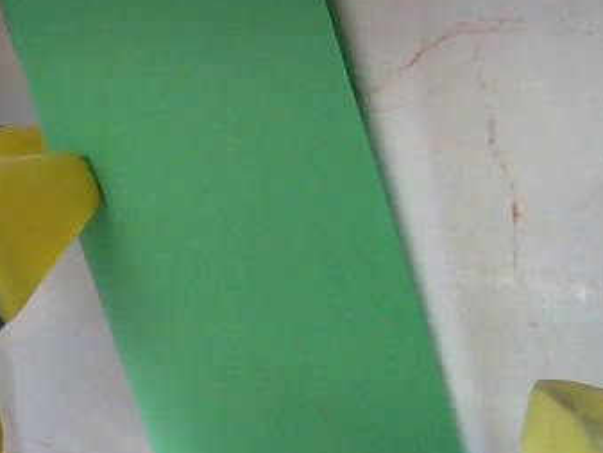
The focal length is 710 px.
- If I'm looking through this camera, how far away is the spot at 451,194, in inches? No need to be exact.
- 6 in.
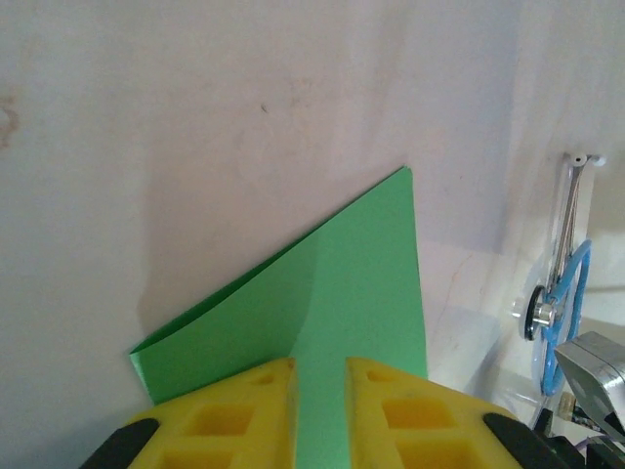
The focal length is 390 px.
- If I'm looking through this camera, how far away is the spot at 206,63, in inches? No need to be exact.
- 3 in.
